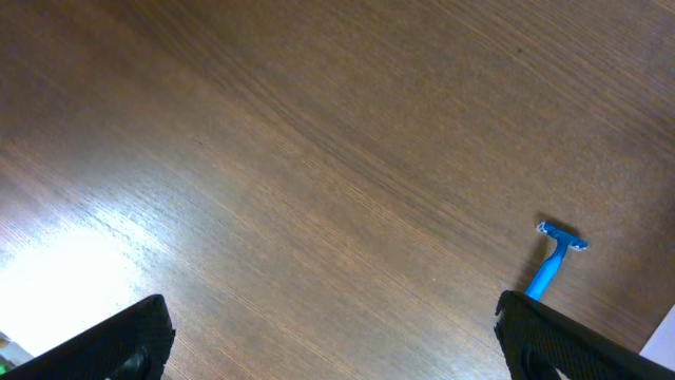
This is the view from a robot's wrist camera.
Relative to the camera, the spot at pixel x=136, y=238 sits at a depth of 369mm.
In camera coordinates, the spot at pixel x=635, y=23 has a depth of 302mm.
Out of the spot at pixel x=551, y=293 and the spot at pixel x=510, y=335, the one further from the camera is the spot at pixel x=551, y=293.
